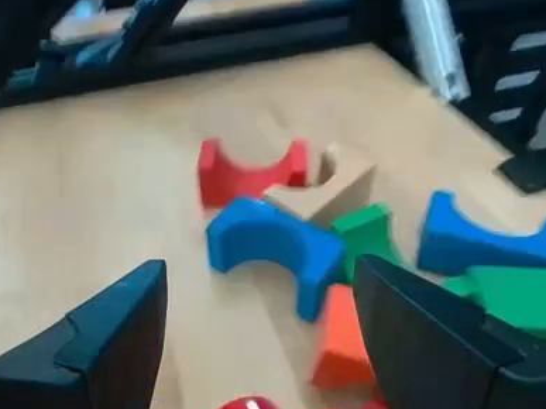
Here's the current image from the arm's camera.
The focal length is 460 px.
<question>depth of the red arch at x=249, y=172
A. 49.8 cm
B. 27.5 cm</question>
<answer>B</answer>
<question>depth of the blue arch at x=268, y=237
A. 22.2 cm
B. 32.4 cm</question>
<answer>A</answer>
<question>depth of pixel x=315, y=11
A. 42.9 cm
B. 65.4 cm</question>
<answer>A</answer>
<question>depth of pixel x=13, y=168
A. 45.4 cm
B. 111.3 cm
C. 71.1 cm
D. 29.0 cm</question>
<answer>D</answer>
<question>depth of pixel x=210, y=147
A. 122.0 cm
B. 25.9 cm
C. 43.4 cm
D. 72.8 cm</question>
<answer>B</answer>
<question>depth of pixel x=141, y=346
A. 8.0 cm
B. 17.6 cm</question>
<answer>A</answer>
